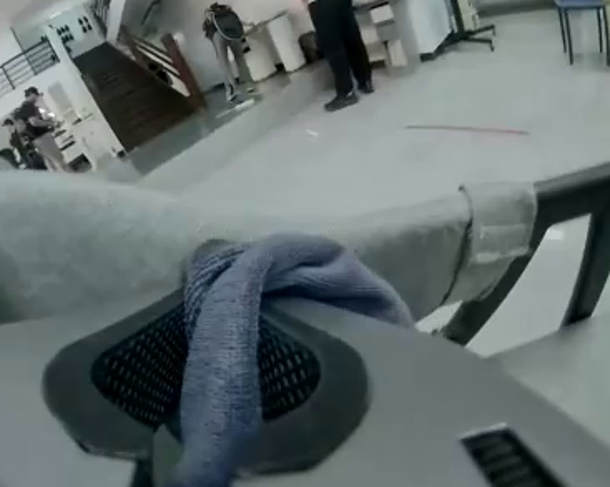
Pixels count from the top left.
Query: Tell me which of the spot at pixel x=437, y=117 and the spot at pixel x=398, y=112 is more distant from the lens.
Result: The spot at pixel x=398, y=112, by depth.
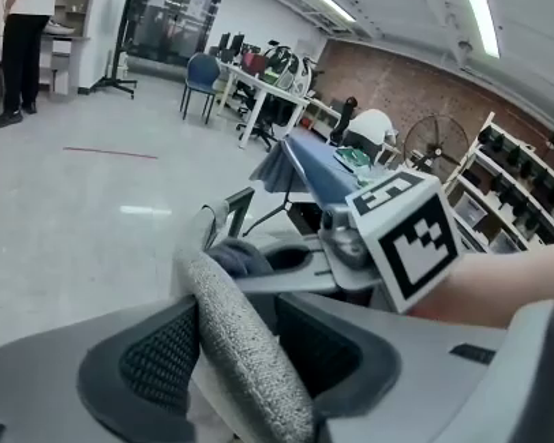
Query: Tell me which of the spot at pixel x=139, y=34 and the spot at pixel x=156, y=300 is more distant from the lens.
Result: The spot at pixel x=139, y=34, by depth.
